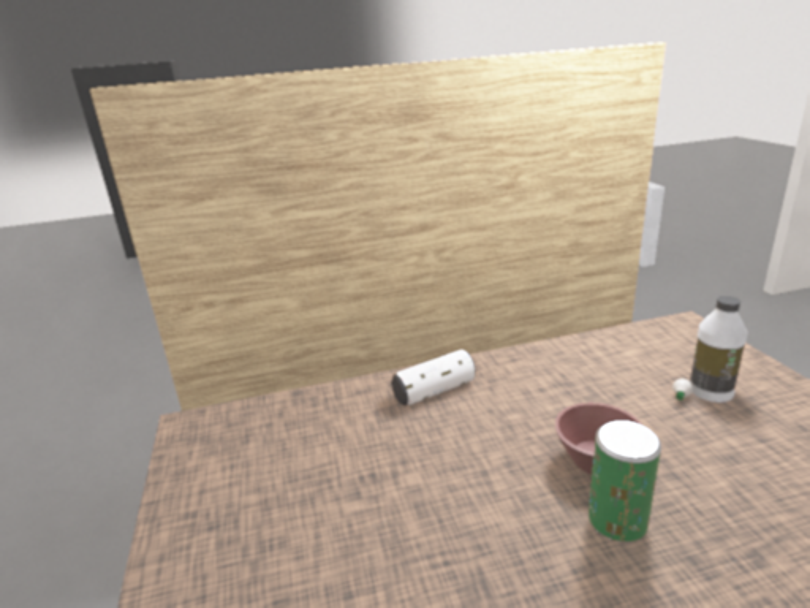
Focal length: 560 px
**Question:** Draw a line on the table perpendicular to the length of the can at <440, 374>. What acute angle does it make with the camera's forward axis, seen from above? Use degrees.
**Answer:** 29

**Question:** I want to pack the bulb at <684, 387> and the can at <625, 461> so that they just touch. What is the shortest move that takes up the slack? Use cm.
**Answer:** 23.9

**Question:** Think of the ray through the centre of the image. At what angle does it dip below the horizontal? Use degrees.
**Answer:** 25

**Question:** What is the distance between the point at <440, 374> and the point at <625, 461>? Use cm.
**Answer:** 35.7

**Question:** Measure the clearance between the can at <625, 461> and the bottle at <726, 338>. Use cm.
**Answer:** 27.6

